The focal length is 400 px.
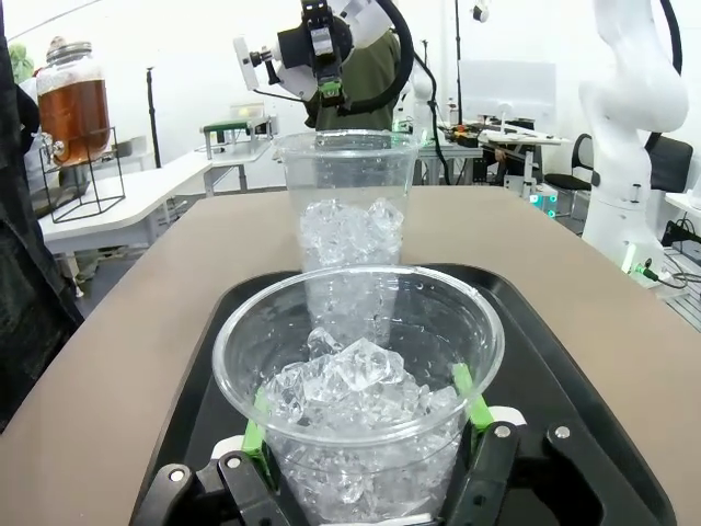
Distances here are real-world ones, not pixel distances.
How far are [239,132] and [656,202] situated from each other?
9.741 feet

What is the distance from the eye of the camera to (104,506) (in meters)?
0.161

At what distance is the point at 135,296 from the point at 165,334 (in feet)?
0.321

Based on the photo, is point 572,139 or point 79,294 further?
point 572,139

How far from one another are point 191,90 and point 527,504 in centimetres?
372.8

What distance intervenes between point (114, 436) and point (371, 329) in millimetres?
187

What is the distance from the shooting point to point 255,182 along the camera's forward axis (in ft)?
11.623

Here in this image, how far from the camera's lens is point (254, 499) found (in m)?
0.087

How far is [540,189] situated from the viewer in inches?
93.49

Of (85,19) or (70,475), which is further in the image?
(85,19)

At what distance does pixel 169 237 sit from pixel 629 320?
575 mm

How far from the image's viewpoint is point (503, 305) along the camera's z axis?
1.096ft

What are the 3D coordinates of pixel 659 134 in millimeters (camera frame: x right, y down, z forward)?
(529, -232, 504)

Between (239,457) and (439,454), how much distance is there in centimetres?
5.9

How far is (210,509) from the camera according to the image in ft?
0.303

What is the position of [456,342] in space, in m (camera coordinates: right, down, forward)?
(0.040, 0.028, 0.146)

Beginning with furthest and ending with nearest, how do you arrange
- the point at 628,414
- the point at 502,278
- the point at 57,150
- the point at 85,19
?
the point at 85,19 → the point at 57,150 → the point at 502,278 → the point at 628,414

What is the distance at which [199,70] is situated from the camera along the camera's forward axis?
3.028 metres

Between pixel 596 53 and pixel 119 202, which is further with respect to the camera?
pixel 596 53

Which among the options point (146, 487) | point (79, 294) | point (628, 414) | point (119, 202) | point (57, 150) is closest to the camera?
point (146, 487)

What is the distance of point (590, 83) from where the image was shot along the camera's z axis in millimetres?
551

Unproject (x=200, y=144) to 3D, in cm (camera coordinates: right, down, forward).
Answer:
(-137.6, -114.7, 333.3)

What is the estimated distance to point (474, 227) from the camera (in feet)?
1.695
